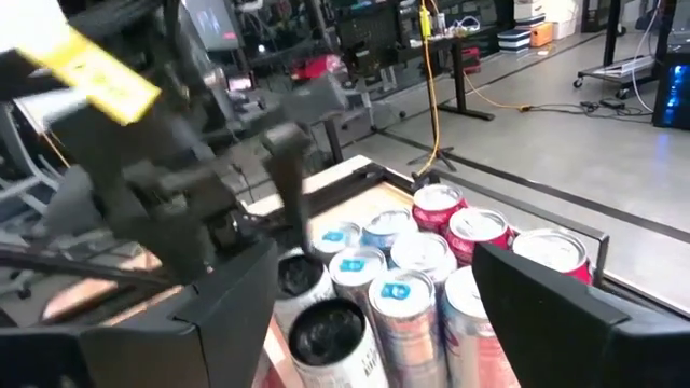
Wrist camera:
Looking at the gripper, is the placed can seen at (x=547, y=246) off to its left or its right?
right
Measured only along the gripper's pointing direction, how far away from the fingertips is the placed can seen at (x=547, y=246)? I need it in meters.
0.166
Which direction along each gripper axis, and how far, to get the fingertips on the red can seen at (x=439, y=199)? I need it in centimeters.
right: 8.8 / down: 9.0 / forward: 27.3
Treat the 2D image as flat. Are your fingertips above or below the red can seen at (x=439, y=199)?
Below.
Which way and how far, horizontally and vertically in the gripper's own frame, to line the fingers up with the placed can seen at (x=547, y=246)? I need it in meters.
right: 0.155 / down: 0.090
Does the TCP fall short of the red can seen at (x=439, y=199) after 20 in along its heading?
No.
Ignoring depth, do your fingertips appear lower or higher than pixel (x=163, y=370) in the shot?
Higher.
